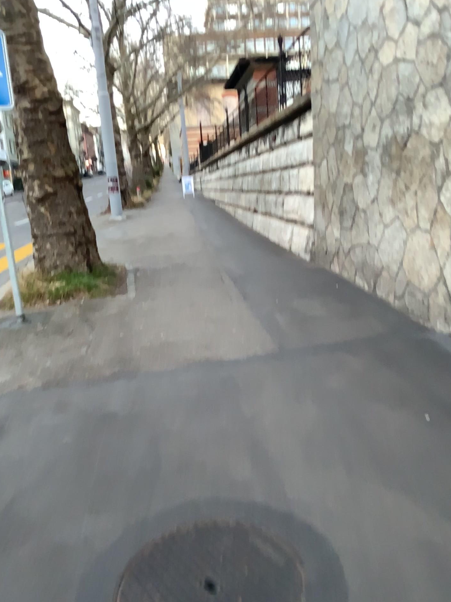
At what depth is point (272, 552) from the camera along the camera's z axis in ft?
6.53

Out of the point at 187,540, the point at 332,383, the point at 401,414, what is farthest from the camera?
the point at 332,383

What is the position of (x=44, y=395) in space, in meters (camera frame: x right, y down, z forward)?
(-1.35, 0.70, 3.72)

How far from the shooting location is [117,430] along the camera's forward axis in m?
3.06

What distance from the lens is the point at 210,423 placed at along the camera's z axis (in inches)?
120

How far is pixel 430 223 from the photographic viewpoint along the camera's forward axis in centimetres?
424

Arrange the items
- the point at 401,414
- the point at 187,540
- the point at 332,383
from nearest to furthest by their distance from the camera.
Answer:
the point at 187,540
the point at 401,414
the point at 332,383

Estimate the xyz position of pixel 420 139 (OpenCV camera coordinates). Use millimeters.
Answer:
(1616, -1333, 4135)

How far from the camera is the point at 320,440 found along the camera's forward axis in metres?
2.76

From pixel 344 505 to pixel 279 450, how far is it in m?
0.53

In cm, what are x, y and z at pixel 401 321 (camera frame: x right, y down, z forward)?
(161, 18, 458)

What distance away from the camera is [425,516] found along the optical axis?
6.95 feet

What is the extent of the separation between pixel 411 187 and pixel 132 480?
3293 mm

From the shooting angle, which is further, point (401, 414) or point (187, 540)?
point (401, 414)

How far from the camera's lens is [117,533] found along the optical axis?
2.17 m

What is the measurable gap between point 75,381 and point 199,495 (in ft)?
6.27

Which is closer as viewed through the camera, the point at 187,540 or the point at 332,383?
the point at 187,540

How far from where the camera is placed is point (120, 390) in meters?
3.68

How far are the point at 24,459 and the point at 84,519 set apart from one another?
754 mm

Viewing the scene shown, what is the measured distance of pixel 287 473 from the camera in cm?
249

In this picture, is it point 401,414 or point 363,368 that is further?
point 363,368

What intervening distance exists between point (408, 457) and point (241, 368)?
5.18 ft

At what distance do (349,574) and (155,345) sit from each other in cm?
300
